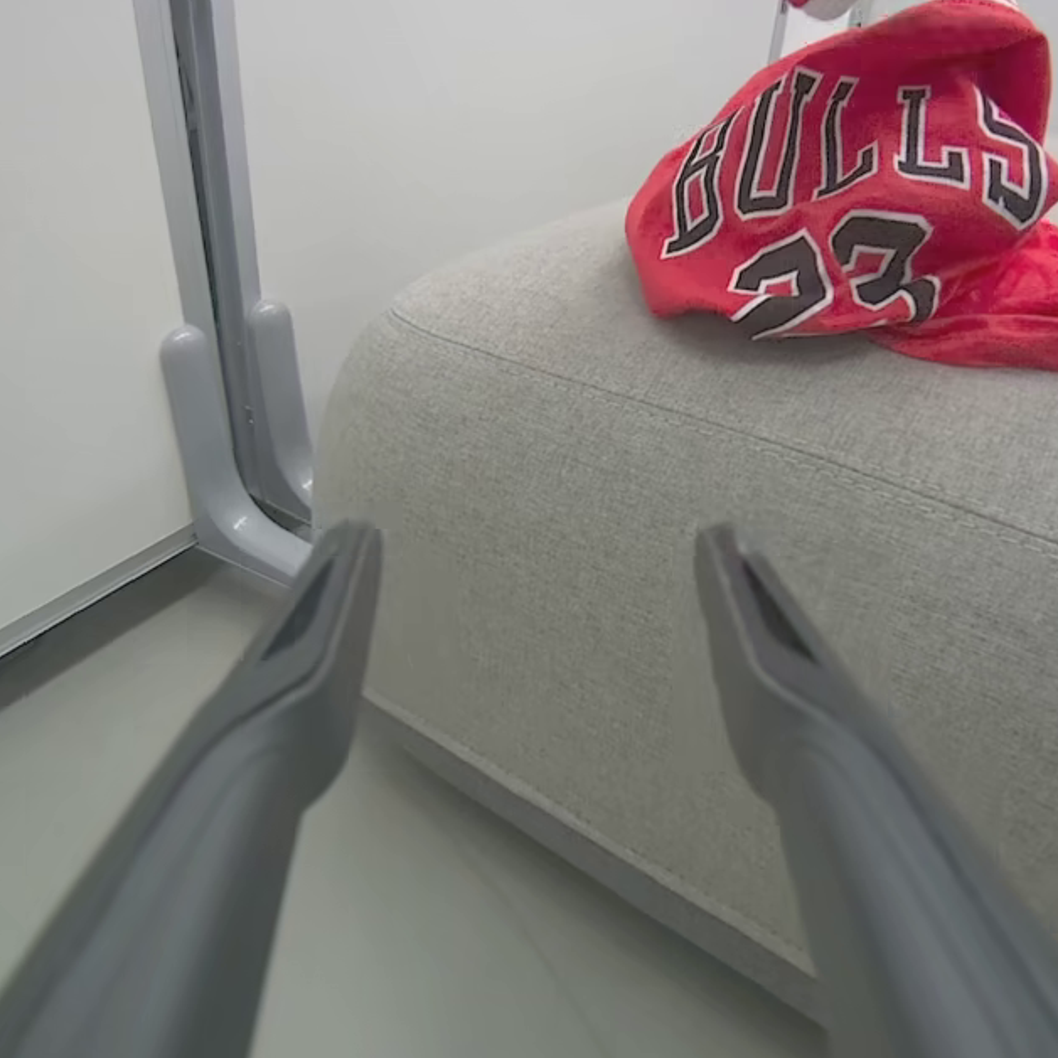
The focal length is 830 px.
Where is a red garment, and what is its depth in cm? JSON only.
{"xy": [844, 209], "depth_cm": 30.0}
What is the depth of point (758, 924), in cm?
36.5
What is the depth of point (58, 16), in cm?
46.3
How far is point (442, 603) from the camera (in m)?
0.40
